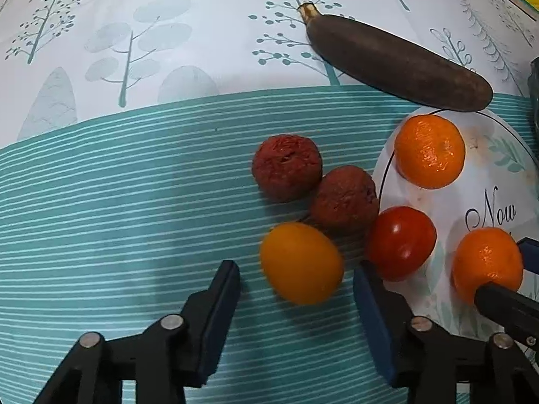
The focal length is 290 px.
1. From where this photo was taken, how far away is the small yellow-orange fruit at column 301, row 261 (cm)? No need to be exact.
10 centimeters.
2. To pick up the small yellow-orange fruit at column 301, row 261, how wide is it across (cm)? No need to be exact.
4 centimeters.
